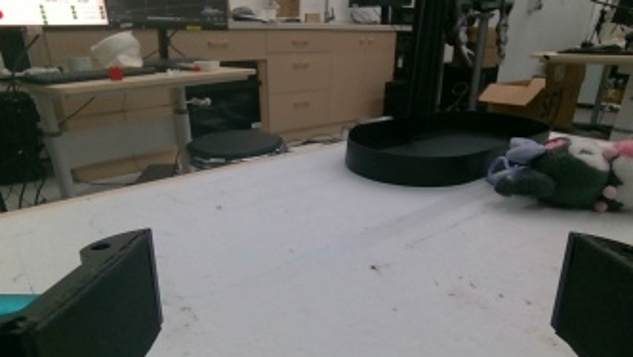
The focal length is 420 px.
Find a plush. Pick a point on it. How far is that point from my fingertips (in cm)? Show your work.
Where the fingertips would meet: pixel (349, 252), depth ≈ 11.4 cm
Plush: pixel (582, 172), depth ≈ 32.6 cm
Forward = object depth − fingertip depth = 32.6 − 11.4 = 21.2 cm
Right of the fingertips ≈ 20.3 cm
Down from the fingertips ≈ -4.9 cm
Straight-line distance = √(forward² + right² + down²) = √(21.2² + 20.3² + (-4.9)²) = 29.8 cm
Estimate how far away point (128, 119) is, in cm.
201.0
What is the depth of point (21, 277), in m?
0.25
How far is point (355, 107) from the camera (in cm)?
325.7
